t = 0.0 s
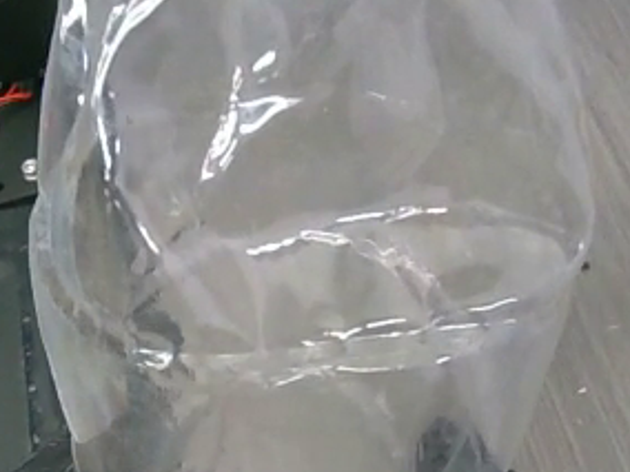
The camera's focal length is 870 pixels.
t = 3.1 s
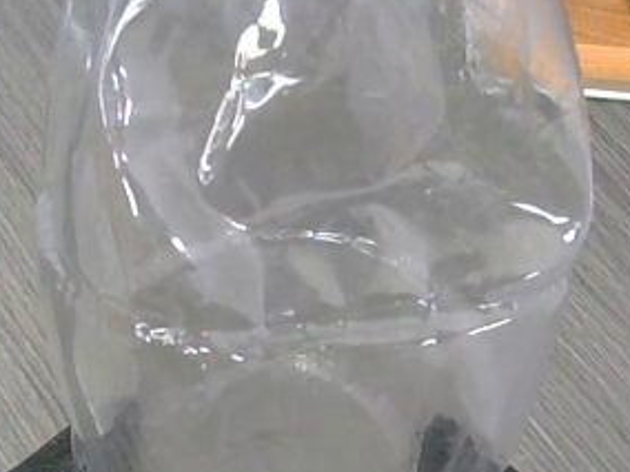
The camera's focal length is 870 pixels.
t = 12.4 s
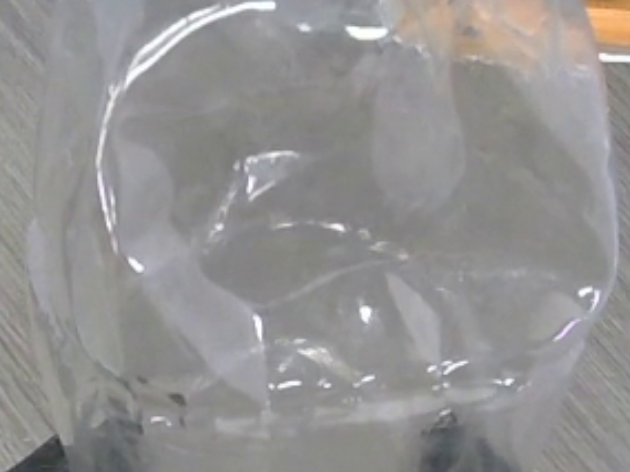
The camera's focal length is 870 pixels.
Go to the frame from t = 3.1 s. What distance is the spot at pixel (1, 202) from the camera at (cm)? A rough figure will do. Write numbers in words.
thirty-eight centimetres

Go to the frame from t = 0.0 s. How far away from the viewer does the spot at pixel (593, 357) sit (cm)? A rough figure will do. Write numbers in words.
thirty-six centimetres

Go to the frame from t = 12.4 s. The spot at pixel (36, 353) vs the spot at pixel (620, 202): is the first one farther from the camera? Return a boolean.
false

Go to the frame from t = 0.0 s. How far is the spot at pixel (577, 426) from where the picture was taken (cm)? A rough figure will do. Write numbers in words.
thirty-five centimetres

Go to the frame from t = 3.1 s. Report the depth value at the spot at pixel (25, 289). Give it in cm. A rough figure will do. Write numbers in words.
thirty-six centimetres

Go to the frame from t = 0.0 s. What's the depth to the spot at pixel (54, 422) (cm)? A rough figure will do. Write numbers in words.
thirty-eight centimetres

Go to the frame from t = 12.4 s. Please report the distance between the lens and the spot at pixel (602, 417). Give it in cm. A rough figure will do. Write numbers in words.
thirty-seven centimetres

